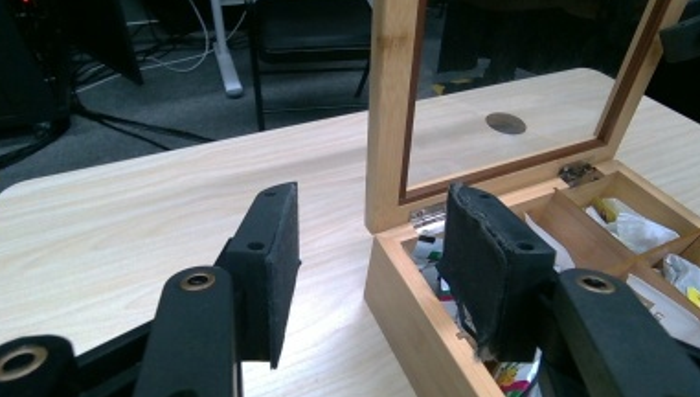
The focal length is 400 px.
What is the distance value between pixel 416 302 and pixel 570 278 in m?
0.163

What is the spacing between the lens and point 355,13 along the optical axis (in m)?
1.308

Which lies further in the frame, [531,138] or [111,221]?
[111,221]

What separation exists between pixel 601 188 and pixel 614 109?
6.3 centimetres

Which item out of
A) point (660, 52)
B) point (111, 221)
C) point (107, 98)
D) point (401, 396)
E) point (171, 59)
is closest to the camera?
point (401, 396)

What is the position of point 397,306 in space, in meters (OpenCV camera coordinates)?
(0.030, 0.068, 0.253)

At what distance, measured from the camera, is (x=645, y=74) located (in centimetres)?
29.8

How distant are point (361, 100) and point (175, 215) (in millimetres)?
1473

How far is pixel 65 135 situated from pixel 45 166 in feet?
0.578

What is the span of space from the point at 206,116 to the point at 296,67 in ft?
1.776

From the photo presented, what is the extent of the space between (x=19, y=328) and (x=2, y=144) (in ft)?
4.855

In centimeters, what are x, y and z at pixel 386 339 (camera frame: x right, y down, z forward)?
(2.6, 10.0, 28.5)

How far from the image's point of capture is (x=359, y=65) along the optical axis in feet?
6.238

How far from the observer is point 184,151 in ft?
1.384

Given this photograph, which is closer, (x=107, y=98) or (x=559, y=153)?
(x=559, y=153)

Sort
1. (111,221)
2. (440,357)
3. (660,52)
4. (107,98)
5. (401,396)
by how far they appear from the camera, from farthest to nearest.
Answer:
(107,98) > (111,221) > (660,52) > (401,396) > (440,357)

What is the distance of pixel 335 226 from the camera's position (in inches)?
14.18

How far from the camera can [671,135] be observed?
502mm

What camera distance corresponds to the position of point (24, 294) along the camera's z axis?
289mm

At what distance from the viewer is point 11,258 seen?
0.310m

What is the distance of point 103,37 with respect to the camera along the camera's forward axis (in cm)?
146.9

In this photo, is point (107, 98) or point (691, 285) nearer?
point (691, 285)

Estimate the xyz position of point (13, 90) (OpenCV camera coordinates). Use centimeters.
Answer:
(-109.4, -35.0, 125.7)
